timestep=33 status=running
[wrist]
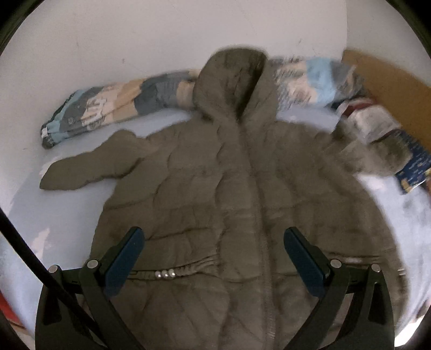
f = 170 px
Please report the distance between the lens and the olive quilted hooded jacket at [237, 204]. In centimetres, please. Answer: 22.7 centimeters.
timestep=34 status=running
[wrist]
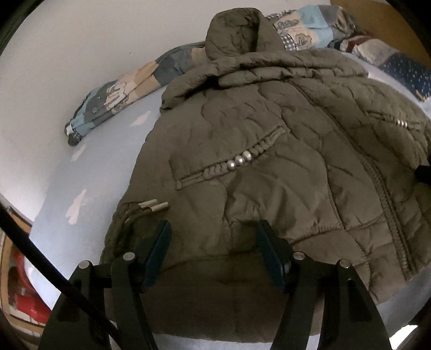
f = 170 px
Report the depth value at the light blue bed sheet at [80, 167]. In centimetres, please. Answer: 41.1 centimeters.
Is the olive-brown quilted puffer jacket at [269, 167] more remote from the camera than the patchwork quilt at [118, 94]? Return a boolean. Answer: False
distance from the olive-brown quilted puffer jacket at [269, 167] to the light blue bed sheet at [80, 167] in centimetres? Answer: 55.7 centimeters.
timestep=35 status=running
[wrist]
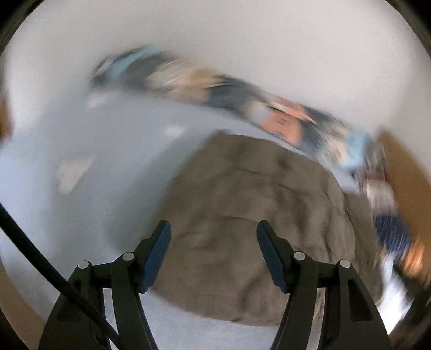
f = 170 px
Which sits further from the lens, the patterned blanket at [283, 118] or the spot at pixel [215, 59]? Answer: The spot at pixel [215, 59].
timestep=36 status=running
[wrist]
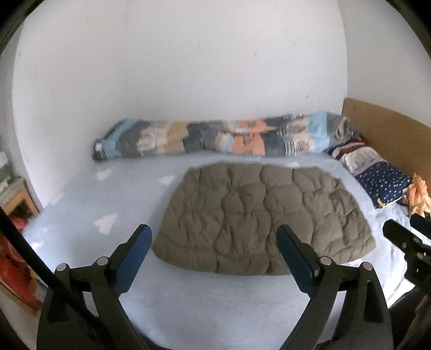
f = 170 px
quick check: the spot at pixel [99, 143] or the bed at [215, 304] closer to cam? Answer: The bed at [215, 304].
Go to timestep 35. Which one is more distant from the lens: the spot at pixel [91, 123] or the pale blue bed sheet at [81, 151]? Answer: The spot at pixel [91, 123].
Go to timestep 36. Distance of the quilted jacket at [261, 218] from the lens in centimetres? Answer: 31.8 centimeters.
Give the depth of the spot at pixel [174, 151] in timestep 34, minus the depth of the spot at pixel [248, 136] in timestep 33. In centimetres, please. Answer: -18.3 centimeters.
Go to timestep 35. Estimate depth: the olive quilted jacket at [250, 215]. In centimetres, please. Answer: 20.3 centimeters.
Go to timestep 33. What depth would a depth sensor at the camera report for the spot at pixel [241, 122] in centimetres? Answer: 43.8 centimeters.
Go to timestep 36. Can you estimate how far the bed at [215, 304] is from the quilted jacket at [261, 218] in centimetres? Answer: 19.5 centimeters.
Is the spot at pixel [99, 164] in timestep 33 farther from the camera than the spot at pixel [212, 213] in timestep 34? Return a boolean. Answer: True
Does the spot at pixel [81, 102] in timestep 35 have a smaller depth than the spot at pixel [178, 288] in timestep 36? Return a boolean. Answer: False
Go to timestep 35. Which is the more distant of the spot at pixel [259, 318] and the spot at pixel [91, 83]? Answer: The spot at pixel [91, 83].
